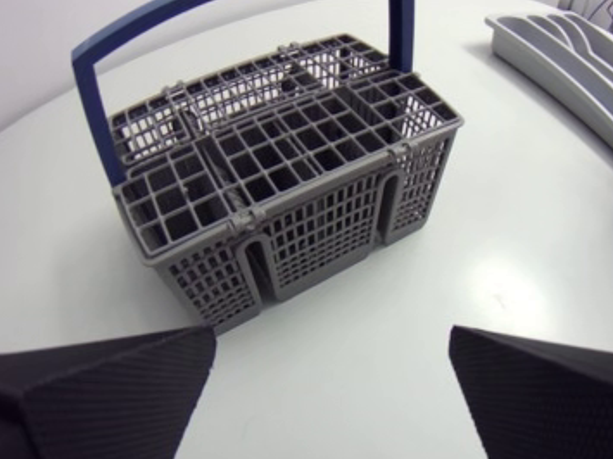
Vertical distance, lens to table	27.7 centimetres
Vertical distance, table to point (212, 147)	11.8 centimetres
